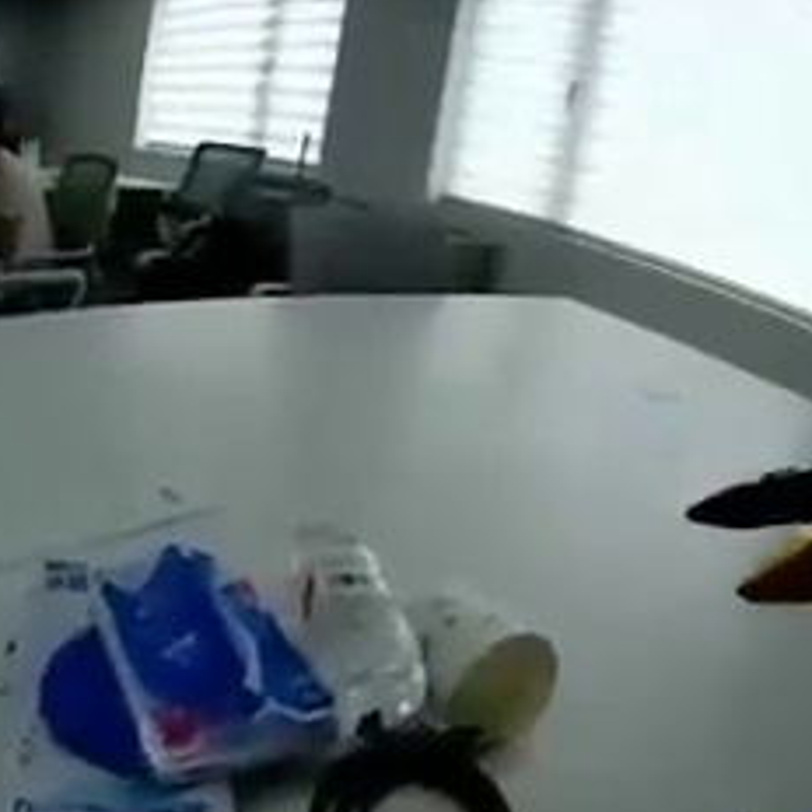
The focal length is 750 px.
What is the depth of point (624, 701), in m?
0.434
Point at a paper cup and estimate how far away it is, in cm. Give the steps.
Location: (488, 663)
Edges: (440, 716), (505, 612)
Span in pixels = sqrt((505 - 440)^2 + (716 - 612)^2) = 123 px
Actual span ≈ 6.7 cm
Depth = focal length * actual span / span in pixels = 750 * 6.7 / 123 = 40.9 cm
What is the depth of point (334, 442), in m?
0.711
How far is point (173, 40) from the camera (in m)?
4.020
